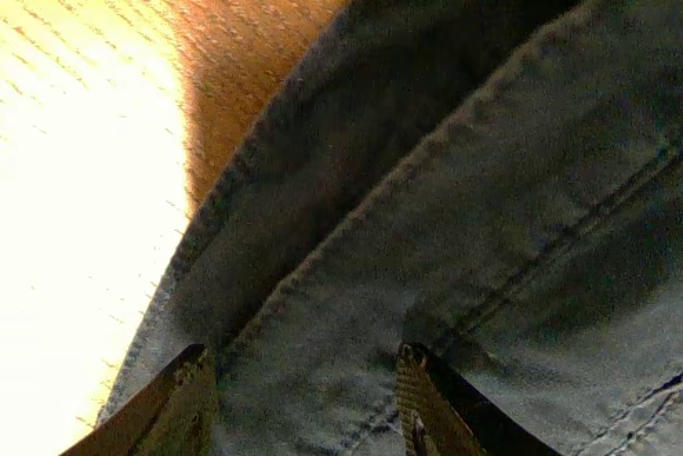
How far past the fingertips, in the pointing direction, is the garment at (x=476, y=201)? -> approx. 0.024 m
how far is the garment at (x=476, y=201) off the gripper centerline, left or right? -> 0.040 m to the right
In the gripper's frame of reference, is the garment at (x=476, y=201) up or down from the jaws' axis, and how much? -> 0.028 m up
